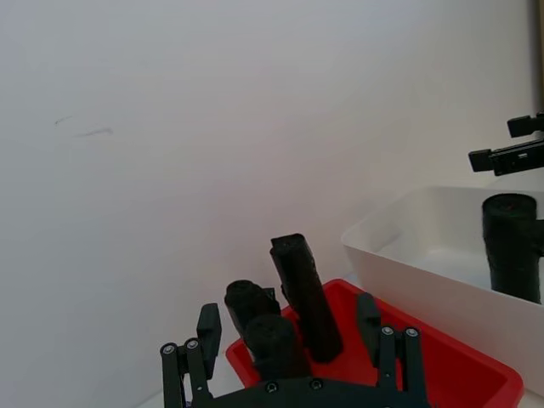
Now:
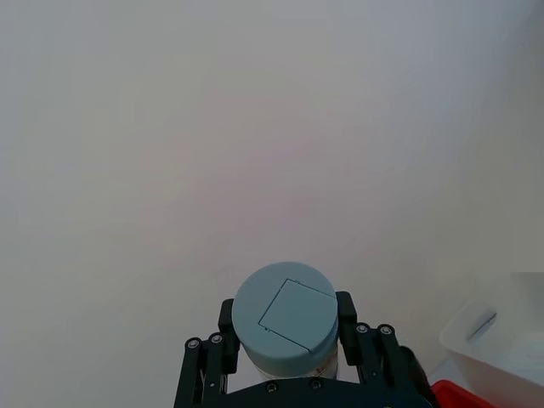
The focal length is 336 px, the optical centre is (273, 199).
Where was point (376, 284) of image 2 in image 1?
[287, 182]
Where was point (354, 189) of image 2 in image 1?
[275, 71]
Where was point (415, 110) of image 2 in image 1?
out of view
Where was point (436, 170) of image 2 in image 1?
[370, 74]
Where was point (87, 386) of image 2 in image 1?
out of view
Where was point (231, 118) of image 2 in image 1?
out of view
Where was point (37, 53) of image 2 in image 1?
out of view
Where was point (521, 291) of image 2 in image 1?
[431, 207]
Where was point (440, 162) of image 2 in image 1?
[376, 67]
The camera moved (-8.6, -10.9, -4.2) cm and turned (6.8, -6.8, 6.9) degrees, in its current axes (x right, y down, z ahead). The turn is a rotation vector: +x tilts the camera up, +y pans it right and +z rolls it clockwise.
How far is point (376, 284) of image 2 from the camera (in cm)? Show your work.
Same point in image 1: (287, 182)
Lens distortion: small
With the camera's turn undone = (287, 182) rotated by (-6.8, 6.8, -6.9) degrees = (328, 218)
Disparity in y = 218 - 284 = -66 px
Pixels from centre = 218 - 199 = 19 px
Depth = (focal length * move down - pixels from centre * move ahead) / disparity = (336 * (-10.9) - 19 * (-4.2)) / (-66) = (-3662.4 - (-79.8)) / (-66) = -3582.6 / (-66) = 54.3 cm
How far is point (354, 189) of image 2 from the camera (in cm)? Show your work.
Same point in image 1: (275, 71)
Lens distortion: small
With the camera's turn undone = (275, 71) rotated by (-6.8, 6.8, -6.9) degrees = (302, 113)
Disparity in y = 113 - 189 = -76 px
Pixels from centre = 113 - 199 = -86 px
Depth = (focal length * move down - pixels from centre * move ahead) / disparity = (336 * (-10.9) - (-86) * (-4.2)) / (-76) = (-3662.4 - 361.2) / (-76) = -4023.6 / (-76) = 52.9 cm
